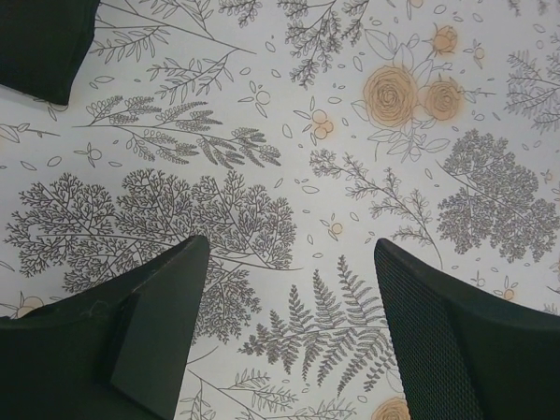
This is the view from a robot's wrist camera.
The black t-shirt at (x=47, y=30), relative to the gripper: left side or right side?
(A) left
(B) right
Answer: (A) left
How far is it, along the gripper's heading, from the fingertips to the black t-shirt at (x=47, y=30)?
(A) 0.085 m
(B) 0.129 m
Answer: (A) 0.085 m
